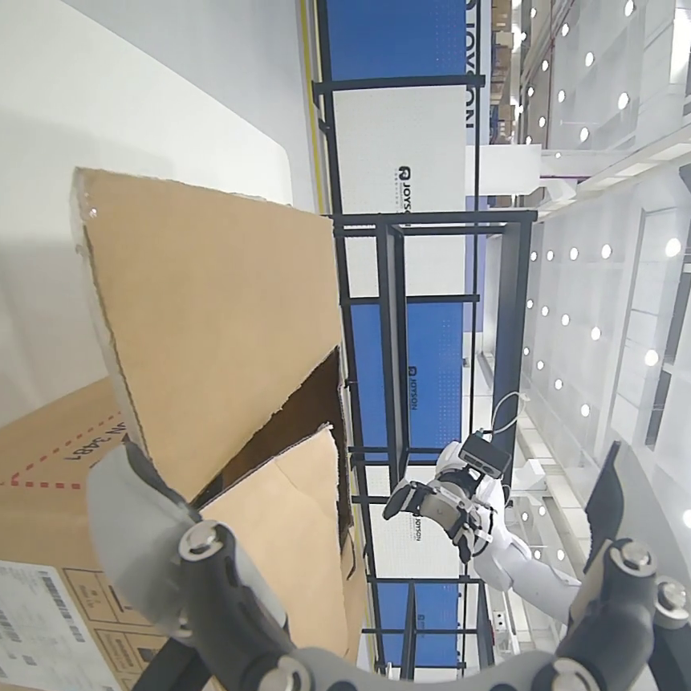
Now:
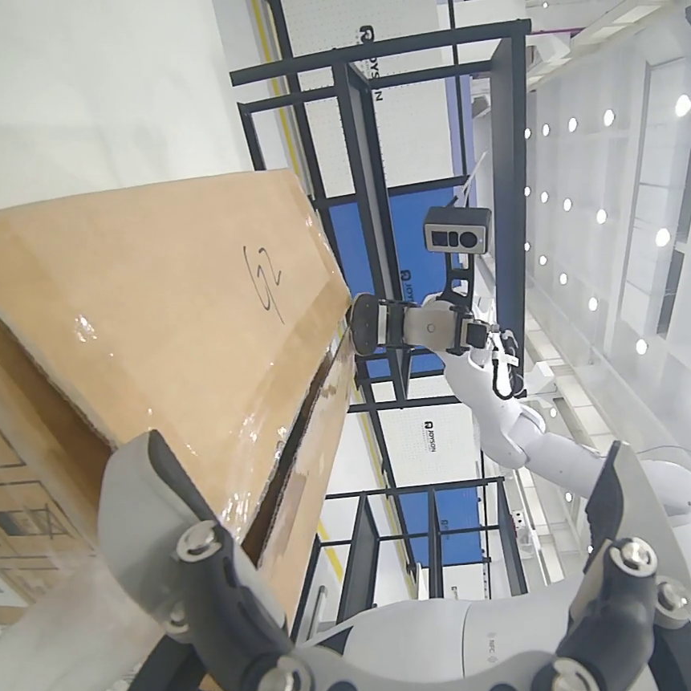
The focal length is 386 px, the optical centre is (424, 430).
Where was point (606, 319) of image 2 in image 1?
[597, 426]
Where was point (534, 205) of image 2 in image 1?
[535, 317]
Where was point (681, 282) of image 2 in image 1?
[668, 399]
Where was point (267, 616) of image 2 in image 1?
on the gripper
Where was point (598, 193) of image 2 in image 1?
[593, 313]
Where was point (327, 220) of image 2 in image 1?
[348, 316]
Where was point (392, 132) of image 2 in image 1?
[416, 250]
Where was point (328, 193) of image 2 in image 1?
[352, 294]
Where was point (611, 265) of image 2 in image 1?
[604, 377]
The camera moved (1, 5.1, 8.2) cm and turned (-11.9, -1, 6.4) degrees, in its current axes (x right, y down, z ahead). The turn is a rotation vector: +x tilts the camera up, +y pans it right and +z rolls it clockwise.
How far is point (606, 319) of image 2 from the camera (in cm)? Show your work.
Match in image 1: (597, 426)
Lens distortion: small
Corrected for the turn = (597, 426) rotated by (11.9, 1, -6.4) degrees = (604, 324)
Parallax in y = 324 - 319 = 5 px, too small to triangulate
Depth by eye ≈ 579.7 cm
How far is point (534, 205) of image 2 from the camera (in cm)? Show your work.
Match in image 1: (535, 317)
Lens distortion: small
Corrected for the turn = (535, 317) rotated by (11.9, 1, -6.4) degrees = (534, 208)
Parallax in y = 208 - 205 = 3 px, too small to triangulate
Depth by eye ≈ 613.7 cm
